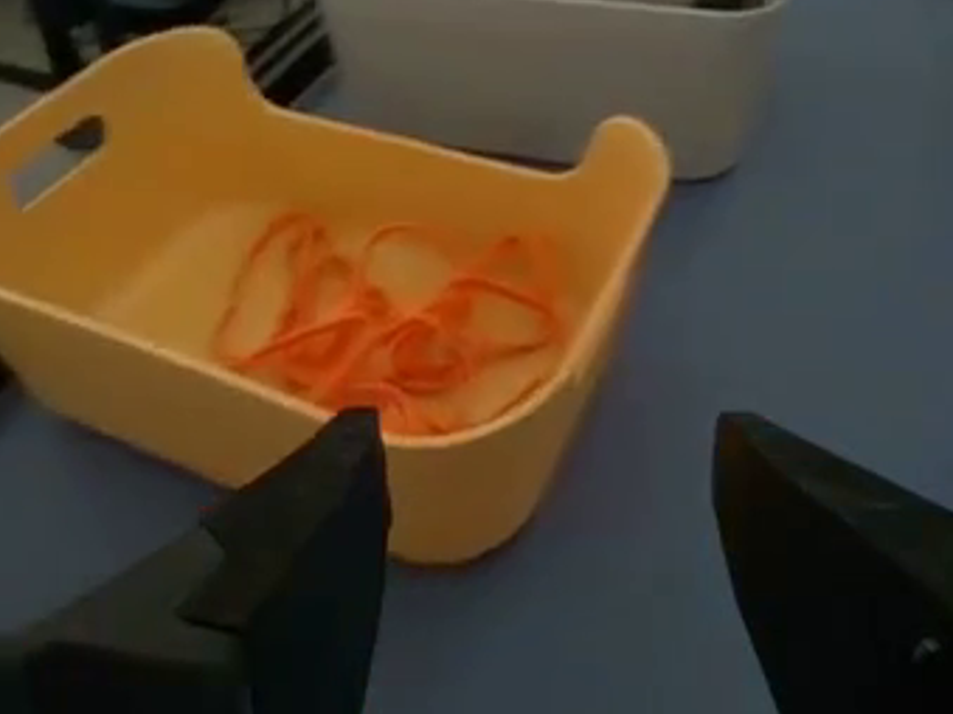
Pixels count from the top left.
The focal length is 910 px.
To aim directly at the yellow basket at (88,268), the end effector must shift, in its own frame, down.
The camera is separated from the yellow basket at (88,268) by 33.0 centimetres.
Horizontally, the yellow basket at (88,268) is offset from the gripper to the left.
